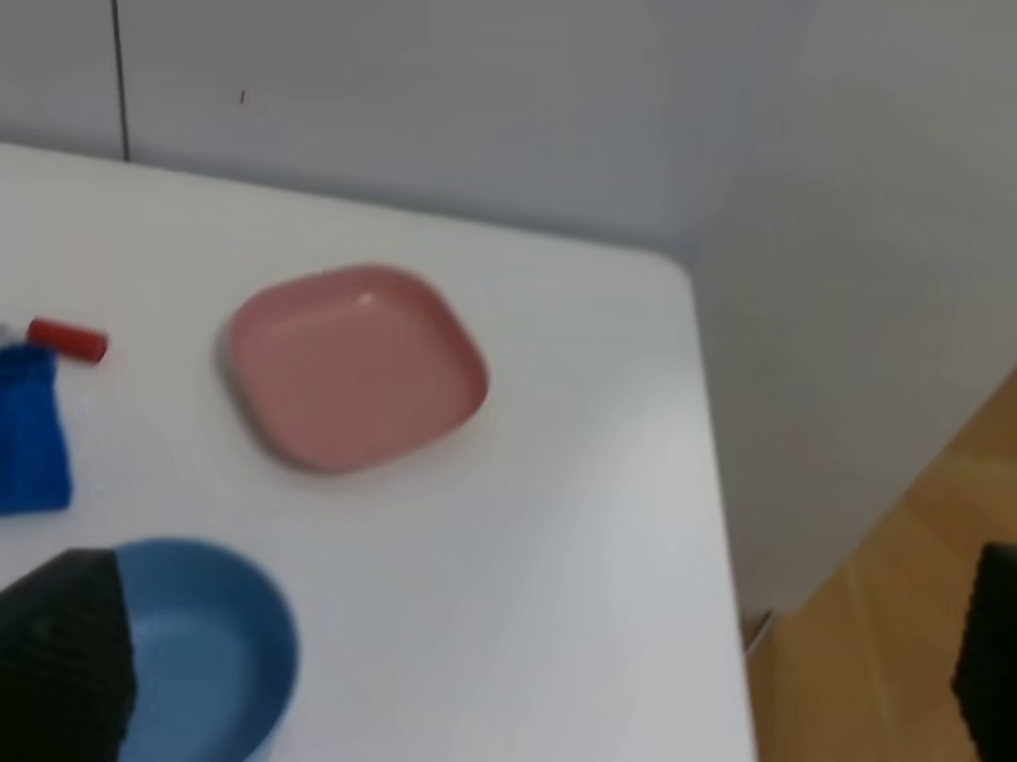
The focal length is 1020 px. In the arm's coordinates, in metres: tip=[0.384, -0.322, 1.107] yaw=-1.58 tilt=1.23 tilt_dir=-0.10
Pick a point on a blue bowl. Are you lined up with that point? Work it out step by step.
Blue bowl: at (183, 652)
Spot straight below the gripper: below the picture
Error right in the picture ≈ -0.070 m
Error up in the picture ≈ 0.180 m
Picture right, in the arm's axes = (cos(yaw), sin(yaw)) = (cos(-1.58), sin(-1.58)) = (-0.009, -1.000)
Picture up, in the arm's axes = (-sin(yaw), cos(yaw)) = (1.000, -0.009)
Move = error right · picture right + error up · picture up = -0.070 · (-0.009, -1.000) + 0.180 · (1.000, -0.009) = (0.181, 0.068) m
Target = tip + move = (0.384, -0.322) + (0.181, 0.068) = (0.565, -0.254) m
Length of the move = √(0.181² + 0.068²) = 0.193 m
Lined up (within 0.02 m)? 0.193 ≥ 0.02, so no
